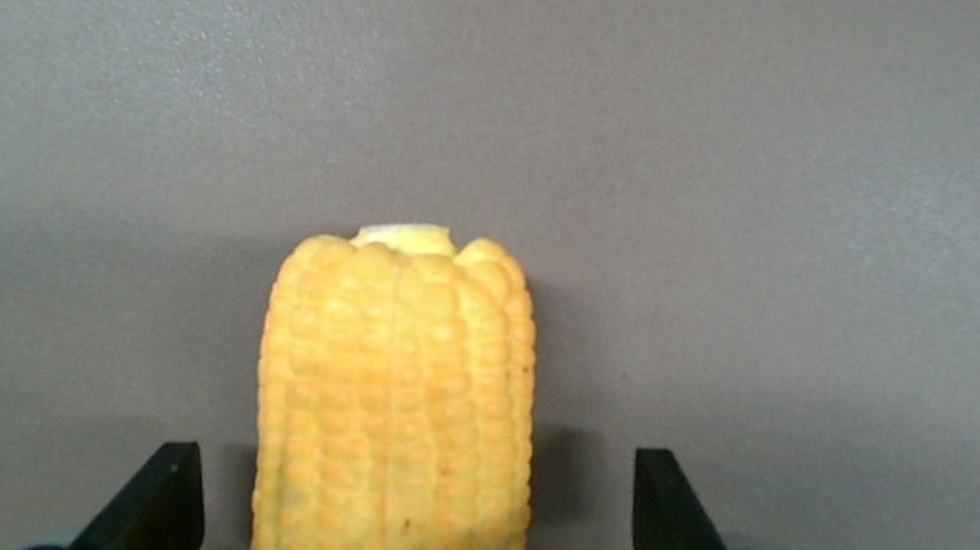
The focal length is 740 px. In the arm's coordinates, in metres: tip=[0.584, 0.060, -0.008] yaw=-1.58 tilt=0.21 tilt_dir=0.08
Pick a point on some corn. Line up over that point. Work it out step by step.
Corn: at (398, 356)
Going straight down, the gripper lands at: (424, 465)
Offset right in the image ≈ 0.001 m
Offset up in the image ≈ 0.029 m
Image right, in the arm's axes = (cos(yaw), sin(yaw)) = (cos(-1.58), sin(-1.58)) = (-0.009, -1.000)
Image up, in the arm's axes = (-sin(yaw), cos(yaw)) = (1.000, -0.009)
Move = offset right × image right + offset up × image up = 0.001 × (-0.009, -1.000) + 0.029 × (1.000, -0.009) = (0.029, -0.001) m
Target = tip + move = (0.584, 0.060) + (0.029, -0.001) = (0.613, 0.059) m
Distance to move = √(0.029² + (-0.001)²) = 0.029 m
Lined up before the move (within 0.02 m)? 0.029 ≥ 0.02, so no
